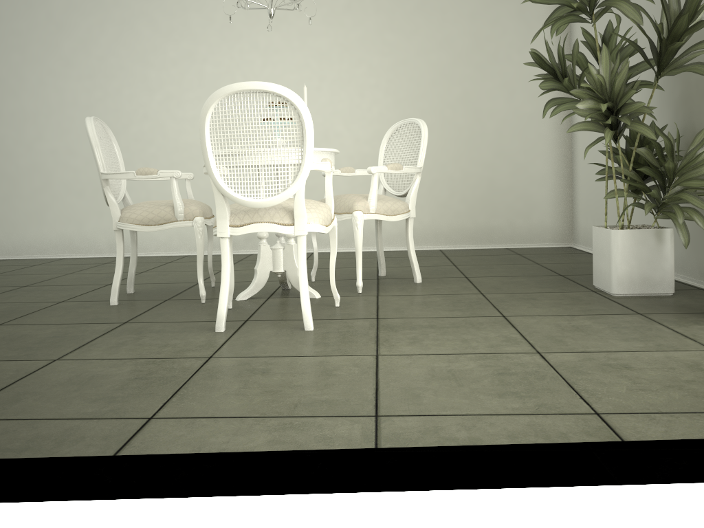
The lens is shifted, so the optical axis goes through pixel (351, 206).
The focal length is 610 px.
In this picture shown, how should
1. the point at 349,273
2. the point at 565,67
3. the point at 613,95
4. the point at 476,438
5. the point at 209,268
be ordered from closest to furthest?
the point at 476,438 → the point at 613,95 → the point at 565,67 → the point at 209,268 → the point at 349,273

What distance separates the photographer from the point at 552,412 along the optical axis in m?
1.63

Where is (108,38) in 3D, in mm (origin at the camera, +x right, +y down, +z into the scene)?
(-2338, -1621, 5840)

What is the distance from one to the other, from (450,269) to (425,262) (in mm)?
479

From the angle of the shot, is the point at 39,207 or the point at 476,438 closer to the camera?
the point at 476,438

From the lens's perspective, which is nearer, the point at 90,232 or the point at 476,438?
the point at 476,438

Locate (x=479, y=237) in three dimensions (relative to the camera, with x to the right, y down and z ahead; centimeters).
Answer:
(121, 29, 575)

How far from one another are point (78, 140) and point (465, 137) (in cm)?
373

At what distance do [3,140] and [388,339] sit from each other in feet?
16.8

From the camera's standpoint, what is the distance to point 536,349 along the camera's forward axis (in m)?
2.24

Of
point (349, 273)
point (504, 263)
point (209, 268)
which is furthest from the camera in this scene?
point (504, 263)

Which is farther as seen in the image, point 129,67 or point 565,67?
point 129,67

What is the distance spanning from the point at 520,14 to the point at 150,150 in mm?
3739

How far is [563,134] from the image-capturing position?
5.68 metres

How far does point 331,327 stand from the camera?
8.77 feet

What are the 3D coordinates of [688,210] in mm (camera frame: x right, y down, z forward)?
(1736, 21, 3131)

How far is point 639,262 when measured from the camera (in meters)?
3.20

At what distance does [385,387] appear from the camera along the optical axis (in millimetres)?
1861

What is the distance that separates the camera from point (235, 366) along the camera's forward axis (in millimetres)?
2128

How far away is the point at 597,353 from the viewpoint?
7.12ft

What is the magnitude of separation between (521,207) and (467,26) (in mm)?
1778

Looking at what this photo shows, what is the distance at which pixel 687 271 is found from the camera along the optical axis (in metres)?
3.60

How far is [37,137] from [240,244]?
2.24 metres
